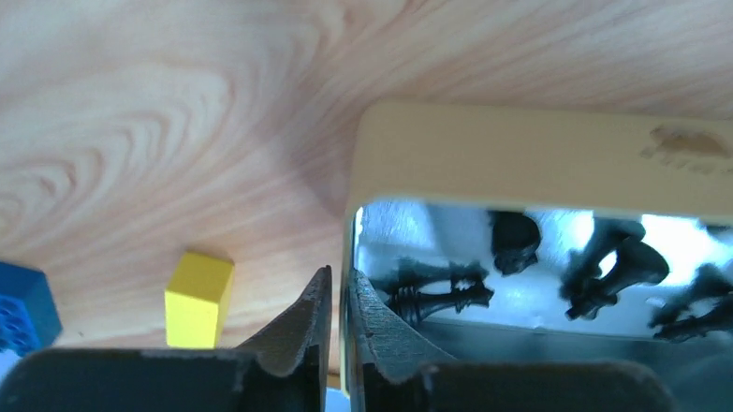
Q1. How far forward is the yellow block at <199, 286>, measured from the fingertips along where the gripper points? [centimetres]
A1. 1.5

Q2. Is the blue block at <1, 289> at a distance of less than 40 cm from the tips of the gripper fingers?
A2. yes

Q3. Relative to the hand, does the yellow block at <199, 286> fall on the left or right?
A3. left

